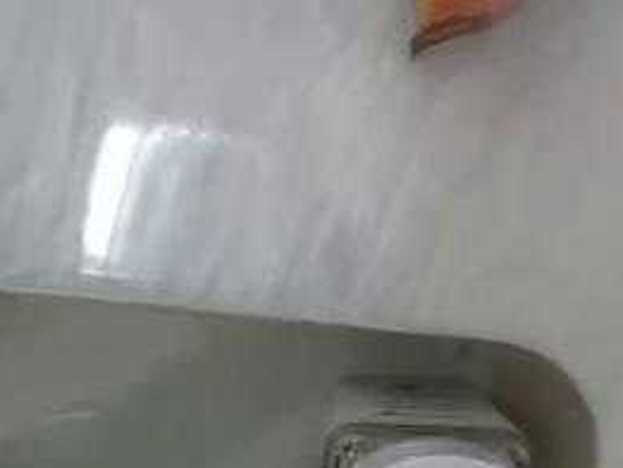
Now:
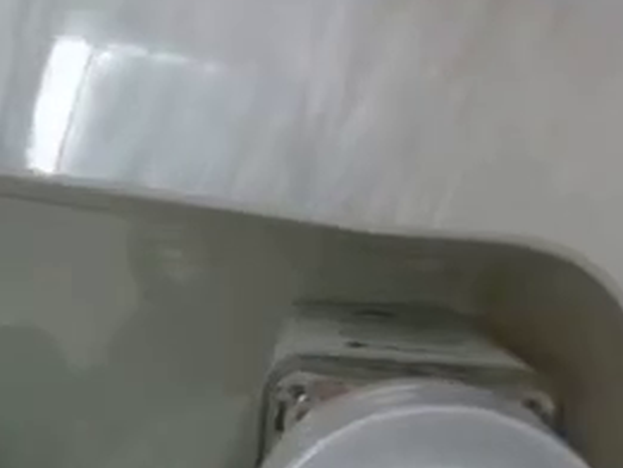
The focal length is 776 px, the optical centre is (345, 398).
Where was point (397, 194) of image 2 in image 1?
[419, 286]
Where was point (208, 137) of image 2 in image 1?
[269, 250]
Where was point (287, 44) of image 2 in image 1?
[328, 176]
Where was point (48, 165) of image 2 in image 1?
[146, 277]
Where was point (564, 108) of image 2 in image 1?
[550, 212]
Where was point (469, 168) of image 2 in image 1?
[476, 263]
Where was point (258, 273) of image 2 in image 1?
[311, 353]
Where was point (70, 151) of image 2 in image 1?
[162, 266]
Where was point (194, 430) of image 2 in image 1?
out of view
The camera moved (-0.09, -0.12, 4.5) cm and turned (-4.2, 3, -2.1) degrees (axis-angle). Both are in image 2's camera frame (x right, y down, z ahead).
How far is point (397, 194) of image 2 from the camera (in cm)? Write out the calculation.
Match in image 1: (419, 286)
Lens distortion: small
Corrected for the turn = (419, 286) rotated by (4.2, -3, 2.1) degrees = (384, 230)
Shift in y = 230 - 194 = 36 px
Pixels from centre = 230 - 398 = -168 px
Depth = (focal length * move down - pixels from centre * move ahead) / shift = (776 * (-0.12) - (-168) * 4.5) / 36 = (-93.12 - (-756)) / 36 = 662.88 / 36 = 18.4 cm
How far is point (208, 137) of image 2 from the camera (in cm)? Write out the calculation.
Match in image 1: (269, 250)
Lens distortion: small
Corrected for the turn = (269, 250) rotated by (4.2, -3, 2.1) degrees = (233, 185)
Shift in y = 185 - 137 = 48 px
Pixels from centre = 185 - 398 = -213 px
Depth = (focal length * move down - pixels from centre * move ahead) / shift = (776 * (-0.12) - (-213) * 4.5) / 48 = (-93.12 - (-958.5)) / 48 = 865.38 / 48 = 18.0 cm
